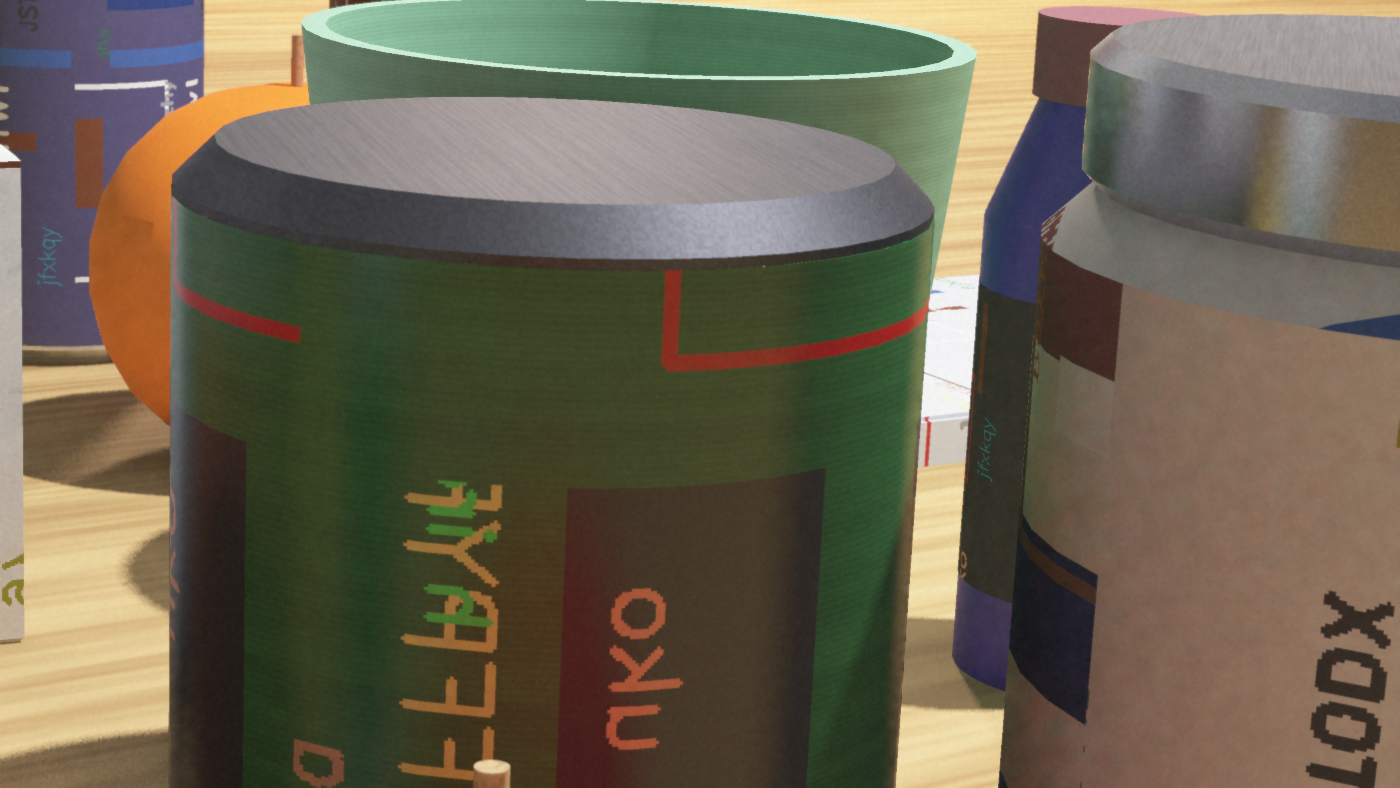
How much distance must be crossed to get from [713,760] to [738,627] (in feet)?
0.041

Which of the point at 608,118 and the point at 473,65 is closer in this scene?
the point at 608,118

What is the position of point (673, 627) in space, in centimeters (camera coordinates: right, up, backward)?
(-0.2, -2.1, -25.1)

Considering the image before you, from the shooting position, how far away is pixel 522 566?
0.247m

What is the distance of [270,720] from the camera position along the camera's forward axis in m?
0.259

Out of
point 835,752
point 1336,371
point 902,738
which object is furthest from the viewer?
point 902,738

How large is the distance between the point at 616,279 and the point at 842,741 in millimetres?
54

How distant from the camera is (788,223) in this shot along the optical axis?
9.84 inches

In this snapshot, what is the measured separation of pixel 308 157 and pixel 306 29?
97mm

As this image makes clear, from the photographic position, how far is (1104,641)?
0.266 meters

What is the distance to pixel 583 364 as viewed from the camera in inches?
9.56

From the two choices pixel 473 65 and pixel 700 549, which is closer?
pixel 700 549

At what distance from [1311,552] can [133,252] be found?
338 mm

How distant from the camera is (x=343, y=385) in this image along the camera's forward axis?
0.811 feet

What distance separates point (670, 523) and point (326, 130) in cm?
5.8

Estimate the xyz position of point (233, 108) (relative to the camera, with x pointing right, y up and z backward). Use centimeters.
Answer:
(-9.1, 5.5, -54.9)

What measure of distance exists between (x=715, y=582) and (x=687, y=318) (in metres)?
0.025

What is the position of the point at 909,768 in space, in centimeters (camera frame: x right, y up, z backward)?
(3.1, -5.6, -42.2)

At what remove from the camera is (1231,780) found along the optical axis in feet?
0.840

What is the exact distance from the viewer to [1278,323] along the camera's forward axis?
246mm

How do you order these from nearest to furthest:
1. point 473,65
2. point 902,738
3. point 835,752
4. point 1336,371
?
point 1336,371 → point 835,752 → point 473,65 → point 902,738

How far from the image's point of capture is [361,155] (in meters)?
0.263

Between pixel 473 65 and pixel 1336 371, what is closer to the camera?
pixel 1336 371
